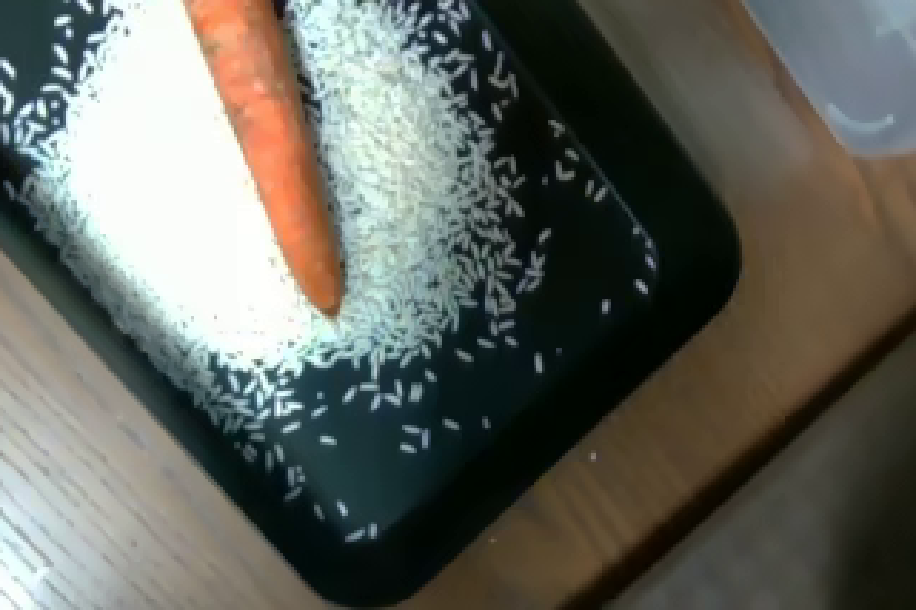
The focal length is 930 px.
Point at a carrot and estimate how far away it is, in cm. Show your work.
Position in the image: (261, 101)
Endpoints: (230, 125), (300, 101)
Apparent size = √((300 − 230)² + (125 − 101)²) = 74 px
True size ≈ 2.4 cm
Depth = focal length × true size / apparent size = 930 × 2.4 / 74 = 30.2 cm
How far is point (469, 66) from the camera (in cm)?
32.5
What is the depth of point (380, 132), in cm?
31.8
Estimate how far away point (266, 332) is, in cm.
31.2
